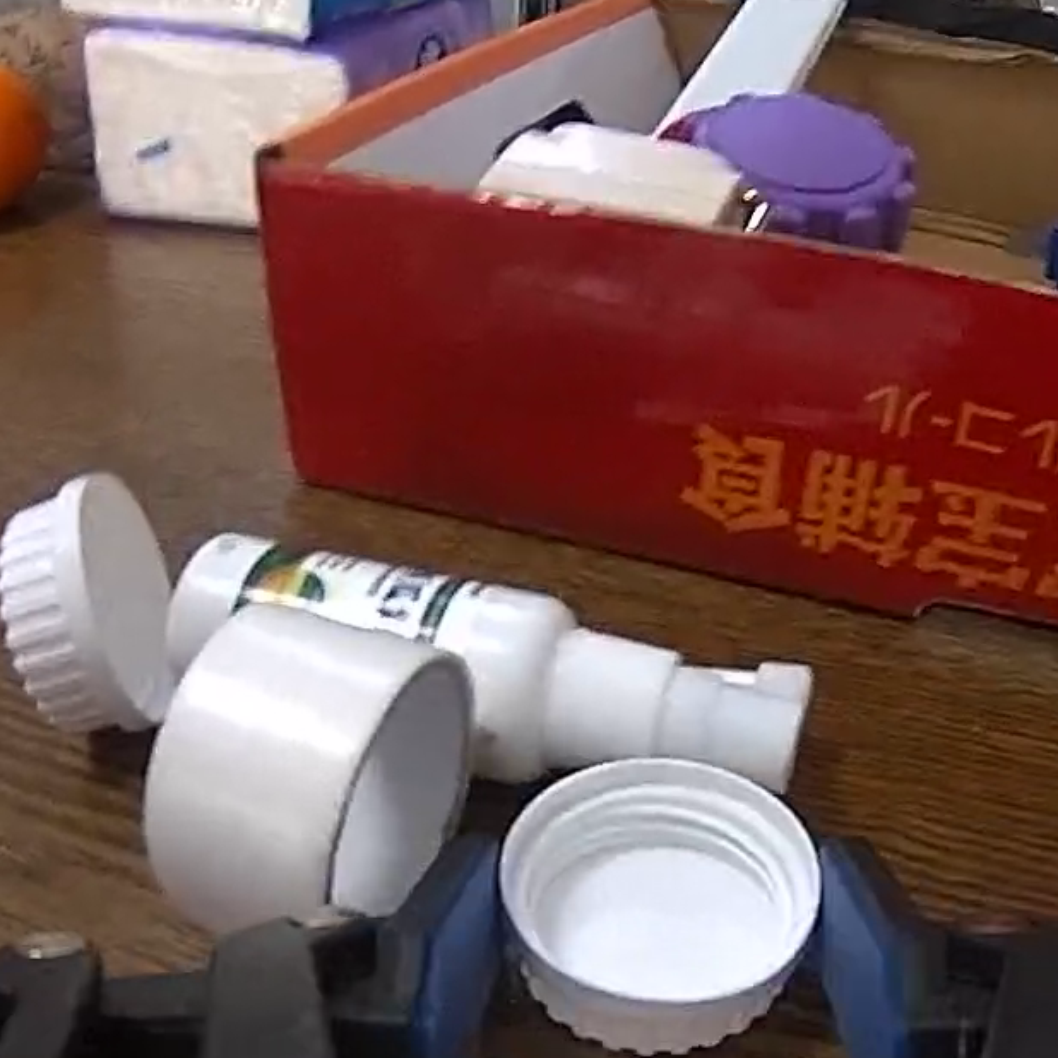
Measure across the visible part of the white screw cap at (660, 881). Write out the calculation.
True size ≈ 3.5 cm
Edges: (660, 759), (660, 1053)
Apparent size = 1053 - 759 = 294 px
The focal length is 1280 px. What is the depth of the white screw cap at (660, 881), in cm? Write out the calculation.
Distance from the camera = focal length · true size / apparent size = 1280 · 3.5 / 294 = 15.2 cm
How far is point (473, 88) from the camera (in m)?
0.288
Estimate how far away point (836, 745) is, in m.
0.205
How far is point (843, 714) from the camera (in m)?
0.212
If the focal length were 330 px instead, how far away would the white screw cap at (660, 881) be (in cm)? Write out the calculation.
Distance from the camera = focal length · true size / apparent size = 330 · 3.5 / 294 = 3.9 cm
